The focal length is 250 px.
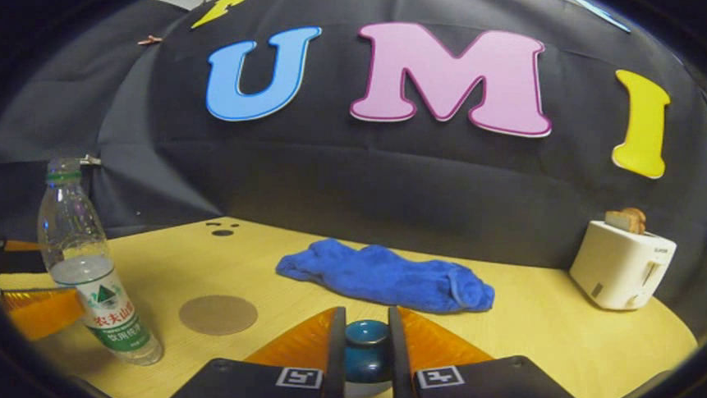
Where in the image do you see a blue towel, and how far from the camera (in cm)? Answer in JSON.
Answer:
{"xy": [384, 275], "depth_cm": 36.2}

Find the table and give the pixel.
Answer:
[561,324]

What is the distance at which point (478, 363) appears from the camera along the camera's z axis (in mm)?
58

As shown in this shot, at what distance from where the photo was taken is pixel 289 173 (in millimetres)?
534

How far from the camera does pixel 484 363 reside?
0.188 feet

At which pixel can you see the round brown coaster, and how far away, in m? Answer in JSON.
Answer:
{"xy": [218, 314], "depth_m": 0.226}

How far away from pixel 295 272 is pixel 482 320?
27.7cm

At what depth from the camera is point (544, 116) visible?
32.6cm

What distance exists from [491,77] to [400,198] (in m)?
0.334

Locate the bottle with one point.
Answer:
(93, 283)

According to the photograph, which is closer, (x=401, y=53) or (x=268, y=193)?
(x=401, y=53)

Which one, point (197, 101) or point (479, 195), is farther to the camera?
point (197, 101)

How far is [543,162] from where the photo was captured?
1.165ft

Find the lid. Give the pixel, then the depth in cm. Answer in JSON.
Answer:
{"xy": [365, 353], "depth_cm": 9.7}

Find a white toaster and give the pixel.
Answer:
(618, 263)

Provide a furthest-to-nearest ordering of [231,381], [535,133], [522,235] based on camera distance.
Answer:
[522,235] > [535,133] > [231,381]

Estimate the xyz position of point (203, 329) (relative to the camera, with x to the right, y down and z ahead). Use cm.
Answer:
(-16.7, 15.1, 19.1)

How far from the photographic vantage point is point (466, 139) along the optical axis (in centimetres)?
39.8

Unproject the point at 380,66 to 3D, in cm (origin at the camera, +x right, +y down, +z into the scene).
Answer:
(4.6, -29.1, 40.0)

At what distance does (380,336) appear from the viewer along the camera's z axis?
10.7 centimetres

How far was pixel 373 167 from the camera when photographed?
0.470 metres

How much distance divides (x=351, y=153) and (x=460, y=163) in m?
0.206

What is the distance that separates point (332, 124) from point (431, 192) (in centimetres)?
24.0
